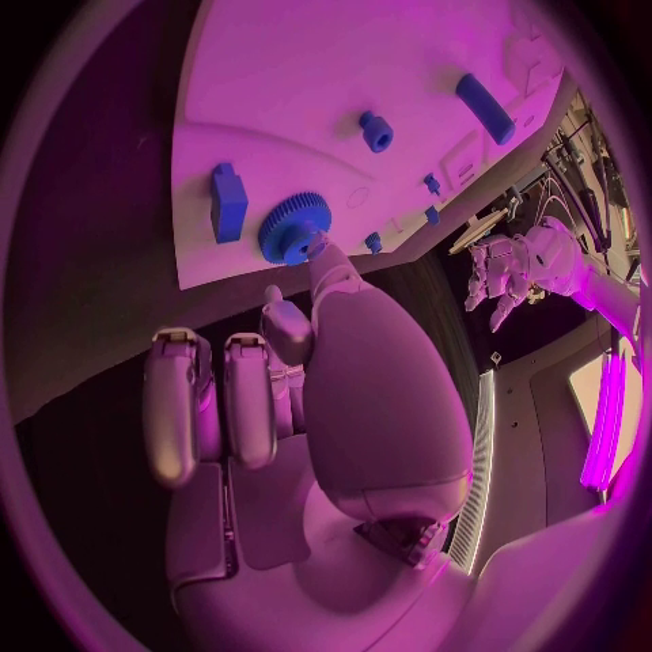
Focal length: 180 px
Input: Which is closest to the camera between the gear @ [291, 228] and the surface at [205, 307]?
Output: The gear @ [291, 228].
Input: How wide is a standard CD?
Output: A standard CD is 12 centimetres in diameter.
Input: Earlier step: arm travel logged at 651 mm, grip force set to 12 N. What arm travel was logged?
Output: The logged arm travel was 651 mm.
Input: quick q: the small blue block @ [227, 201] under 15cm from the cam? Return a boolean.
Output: True
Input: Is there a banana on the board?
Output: No, there is no banana on the board.
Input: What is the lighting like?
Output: Dim, with a strong purple-pink tint.
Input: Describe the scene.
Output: A robot hand reaches toward a pale board holding several blue parts, including a toothed gear and a rectangular block. Another robotic hand is visible on the right, with cables and equipment behind it. Everything is seen through a round, wide-angle view.
